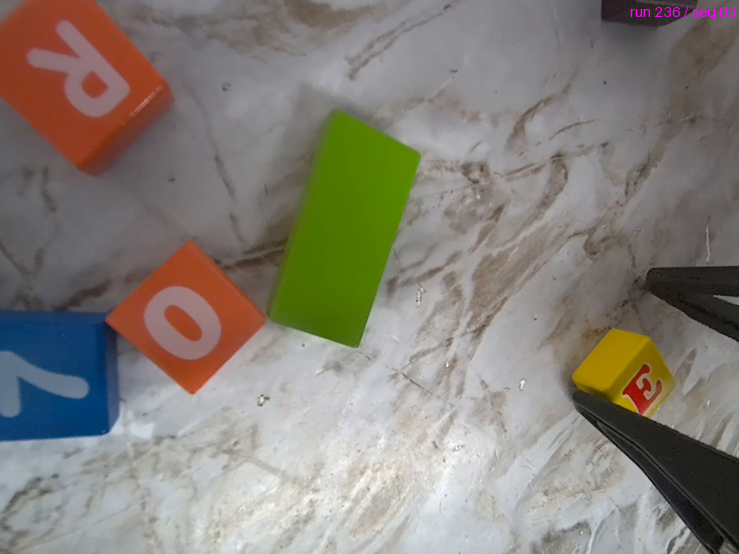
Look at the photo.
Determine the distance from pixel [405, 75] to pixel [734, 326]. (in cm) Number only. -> 16
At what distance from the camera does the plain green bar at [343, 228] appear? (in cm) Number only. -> 13
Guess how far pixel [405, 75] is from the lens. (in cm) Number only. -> 15
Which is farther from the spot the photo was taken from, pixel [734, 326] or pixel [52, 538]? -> pixel [734, 326]
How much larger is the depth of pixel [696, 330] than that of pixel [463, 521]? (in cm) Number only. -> 3
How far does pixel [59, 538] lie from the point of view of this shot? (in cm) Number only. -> 13
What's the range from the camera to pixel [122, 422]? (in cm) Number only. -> 13
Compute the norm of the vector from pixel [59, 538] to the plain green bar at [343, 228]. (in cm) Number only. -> 12
